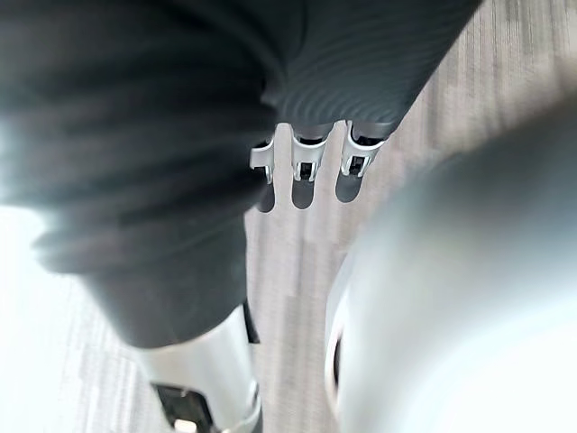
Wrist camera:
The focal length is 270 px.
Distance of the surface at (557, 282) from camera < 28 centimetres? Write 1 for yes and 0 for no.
1

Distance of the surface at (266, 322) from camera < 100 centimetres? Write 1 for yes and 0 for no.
1

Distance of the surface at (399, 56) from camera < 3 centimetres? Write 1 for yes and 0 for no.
0

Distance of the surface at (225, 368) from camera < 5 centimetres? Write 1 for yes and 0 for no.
0

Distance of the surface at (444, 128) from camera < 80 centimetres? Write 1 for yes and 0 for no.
1

